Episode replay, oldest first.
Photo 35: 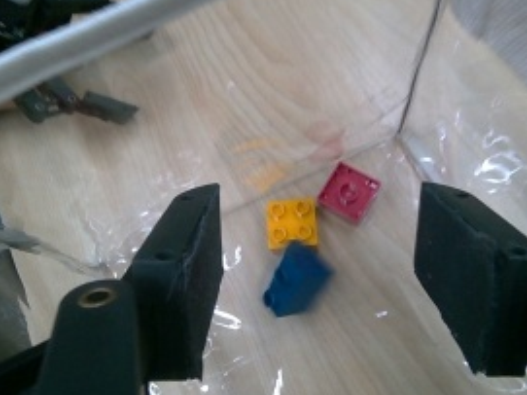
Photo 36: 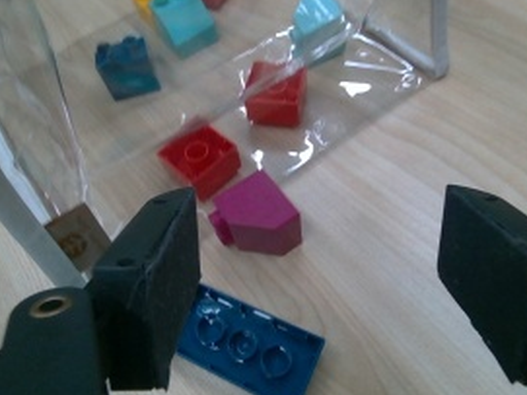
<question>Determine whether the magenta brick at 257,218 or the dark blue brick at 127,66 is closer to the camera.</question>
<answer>the magenta brick</answer>
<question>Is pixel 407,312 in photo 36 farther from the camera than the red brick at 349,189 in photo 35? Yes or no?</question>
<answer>no</answer>
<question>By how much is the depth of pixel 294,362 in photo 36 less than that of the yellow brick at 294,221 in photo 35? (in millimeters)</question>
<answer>94 millimeters</answer>
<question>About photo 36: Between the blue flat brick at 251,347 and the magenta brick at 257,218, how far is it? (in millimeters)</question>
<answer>about 55 millimeters</answer>
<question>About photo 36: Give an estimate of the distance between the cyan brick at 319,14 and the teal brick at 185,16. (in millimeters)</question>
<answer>about 92 millimeters</answer>
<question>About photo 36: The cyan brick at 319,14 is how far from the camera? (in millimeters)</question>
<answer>about 251 millimeters</answer>
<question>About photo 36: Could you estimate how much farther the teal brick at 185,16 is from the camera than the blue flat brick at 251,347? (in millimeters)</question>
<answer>about 103 millimeters</answer>
